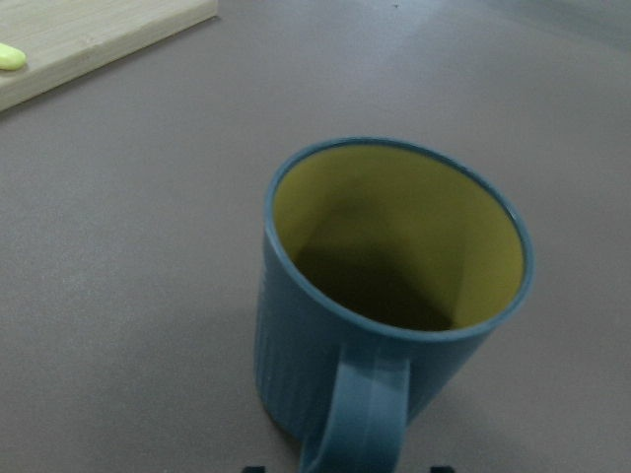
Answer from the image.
Find out if pixel column 293, row 26 is farther than 0.9m from the camera
True or false?
Answer: False.
How far from the camera would you say pixel column 501, row 183 is? [m]
Answer: 0.325
How far away does pixel column 26, row 426 sit from the point where this was shot? [m]
Answer: 0.169
Need depth of pixel column 351, row 436 from the camera. [m]
Answer: 0.105
Estimate the camera's range to pixel column 112, row 218. [m]
Answer: 0.244
